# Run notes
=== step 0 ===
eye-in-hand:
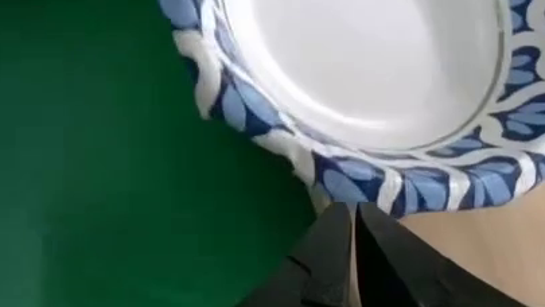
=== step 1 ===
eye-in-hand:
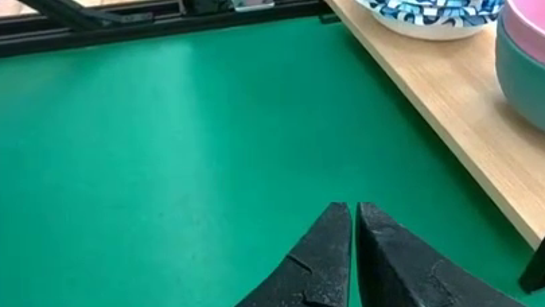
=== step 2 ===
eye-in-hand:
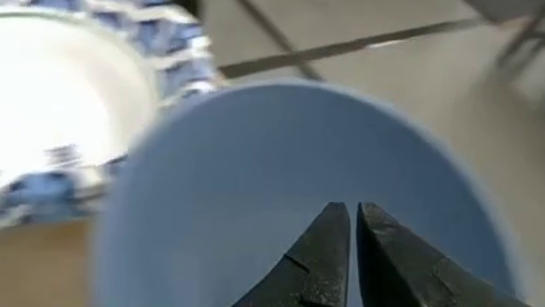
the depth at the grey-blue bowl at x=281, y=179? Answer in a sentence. I'd say 197 mm.
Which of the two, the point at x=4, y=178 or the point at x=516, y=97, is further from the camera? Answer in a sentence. I'd go with the point at x=516, y=97.
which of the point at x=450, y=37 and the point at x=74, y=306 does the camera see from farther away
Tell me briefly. Farther: the point at x=450, y=37
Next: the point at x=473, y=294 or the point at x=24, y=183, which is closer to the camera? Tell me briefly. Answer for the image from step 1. Going with the point at x=473, y=294.
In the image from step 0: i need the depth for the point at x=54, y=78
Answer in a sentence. The camera is 193 mm from the point at x=54, y=78.
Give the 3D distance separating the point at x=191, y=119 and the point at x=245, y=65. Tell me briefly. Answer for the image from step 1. Just about 107 mm.
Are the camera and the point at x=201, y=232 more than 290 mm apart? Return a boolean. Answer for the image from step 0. false
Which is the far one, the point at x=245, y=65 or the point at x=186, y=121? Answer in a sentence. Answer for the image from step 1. The point at x=245, y=65 is farther.
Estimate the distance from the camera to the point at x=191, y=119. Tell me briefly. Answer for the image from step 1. 443 mm.
